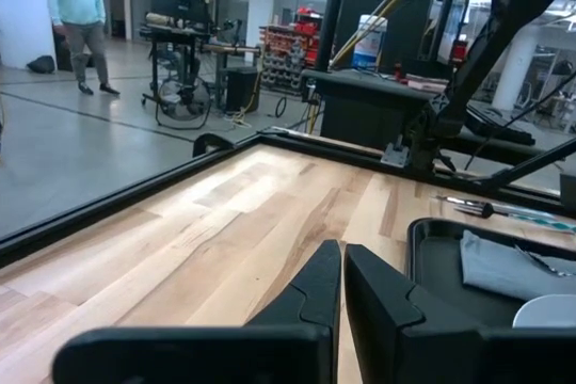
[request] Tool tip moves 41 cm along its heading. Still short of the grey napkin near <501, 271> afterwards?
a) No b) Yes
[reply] a
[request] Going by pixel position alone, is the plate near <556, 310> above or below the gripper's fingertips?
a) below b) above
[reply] a
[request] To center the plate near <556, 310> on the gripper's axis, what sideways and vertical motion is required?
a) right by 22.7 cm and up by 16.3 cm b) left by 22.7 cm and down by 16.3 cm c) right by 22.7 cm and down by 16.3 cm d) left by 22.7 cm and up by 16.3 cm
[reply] c
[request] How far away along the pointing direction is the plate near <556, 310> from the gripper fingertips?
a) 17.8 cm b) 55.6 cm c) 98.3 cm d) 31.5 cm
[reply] a
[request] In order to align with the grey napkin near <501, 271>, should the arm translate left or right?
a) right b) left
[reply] a
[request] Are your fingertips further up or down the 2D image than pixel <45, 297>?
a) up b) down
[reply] a
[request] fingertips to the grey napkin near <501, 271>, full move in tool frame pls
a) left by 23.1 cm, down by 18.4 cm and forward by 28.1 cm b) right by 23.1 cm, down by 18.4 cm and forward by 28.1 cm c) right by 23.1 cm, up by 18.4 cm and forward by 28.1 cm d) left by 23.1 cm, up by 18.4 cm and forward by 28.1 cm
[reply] b
